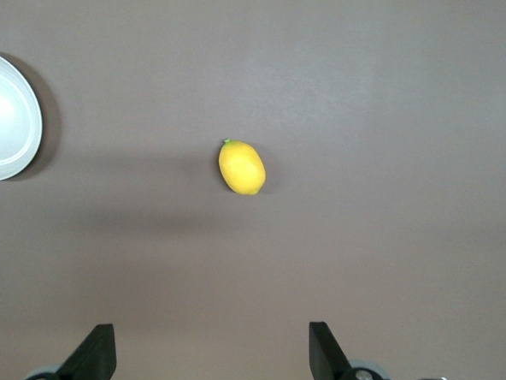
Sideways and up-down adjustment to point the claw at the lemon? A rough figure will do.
2 cm to the right, then 8 cm up

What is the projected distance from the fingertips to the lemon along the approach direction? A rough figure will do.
about 33 cm

